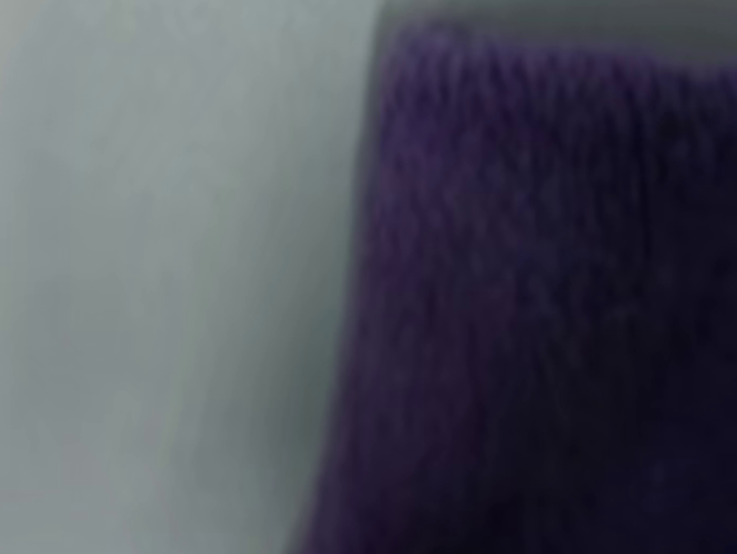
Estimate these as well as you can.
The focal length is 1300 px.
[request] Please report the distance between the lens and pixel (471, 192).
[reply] 4.3 inches
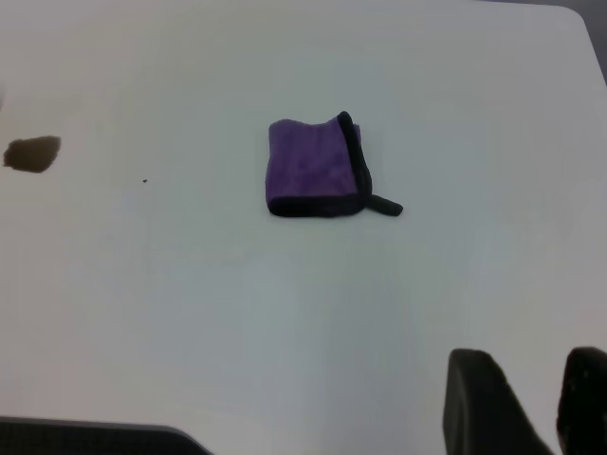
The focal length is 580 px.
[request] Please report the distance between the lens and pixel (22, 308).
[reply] 20.1 inches
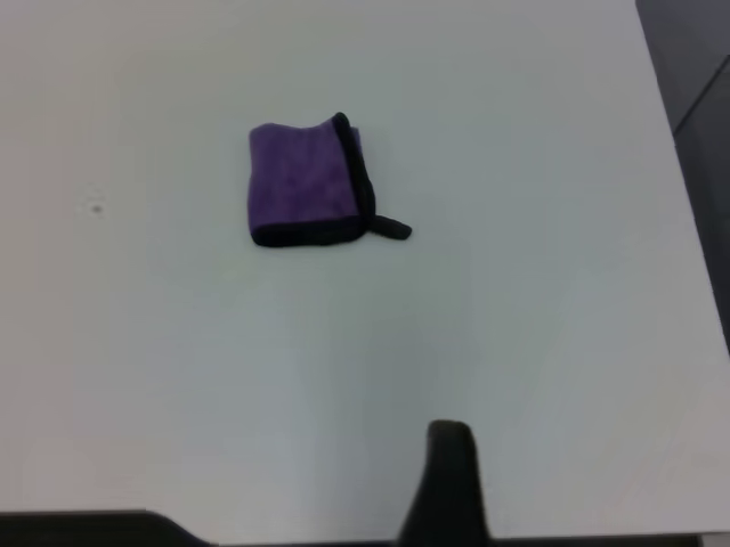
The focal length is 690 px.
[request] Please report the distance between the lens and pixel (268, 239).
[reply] 22.5 inches
